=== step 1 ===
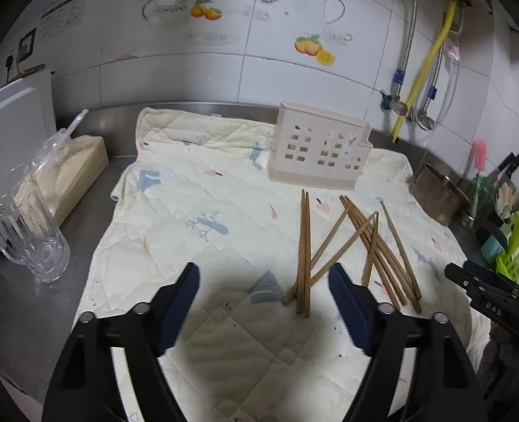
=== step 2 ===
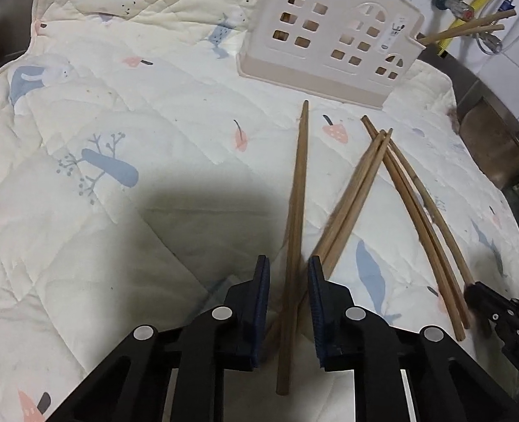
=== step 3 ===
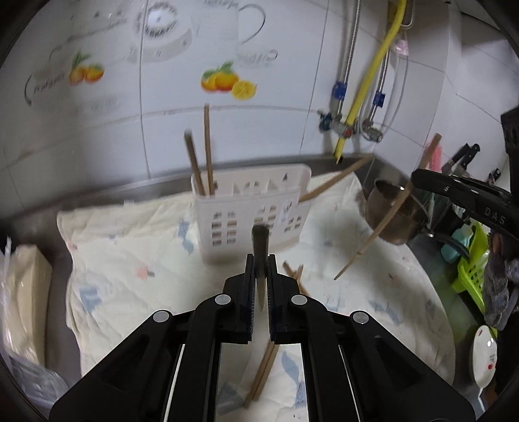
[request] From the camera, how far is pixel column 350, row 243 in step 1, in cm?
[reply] 28.8
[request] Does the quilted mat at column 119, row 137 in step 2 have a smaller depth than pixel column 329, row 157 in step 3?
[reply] yes
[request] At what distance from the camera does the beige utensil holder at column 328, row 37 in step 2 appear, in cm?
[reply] 19.8
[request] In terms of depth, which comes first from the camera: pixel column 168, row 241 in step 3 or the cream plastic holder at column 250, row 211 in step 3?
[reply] cream plastic holder at column 250, row 211 in step 3
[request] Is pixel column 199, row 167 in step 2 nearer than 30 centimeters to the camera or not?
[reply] yes
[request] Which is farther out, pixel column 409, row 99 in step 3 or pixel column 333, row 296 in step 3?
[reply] pixel column 409, row 99 in step 3
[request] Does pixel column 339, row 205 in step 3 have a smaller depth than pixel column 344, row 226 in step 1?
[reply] no
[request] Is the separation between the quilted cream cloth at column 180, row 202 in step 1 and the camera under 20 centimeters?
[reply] no
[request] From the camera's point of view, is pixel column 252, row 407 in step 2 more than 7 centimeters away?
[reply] yes
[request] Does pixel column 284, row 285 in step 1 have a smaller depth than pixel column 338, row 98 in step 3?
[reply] yes
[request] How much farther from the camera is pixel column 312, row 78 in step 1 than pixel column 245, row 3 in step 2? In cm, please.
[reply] 16.0
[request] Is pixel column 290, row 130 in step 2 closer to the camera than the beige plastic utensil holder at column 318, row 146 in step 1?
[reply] yes
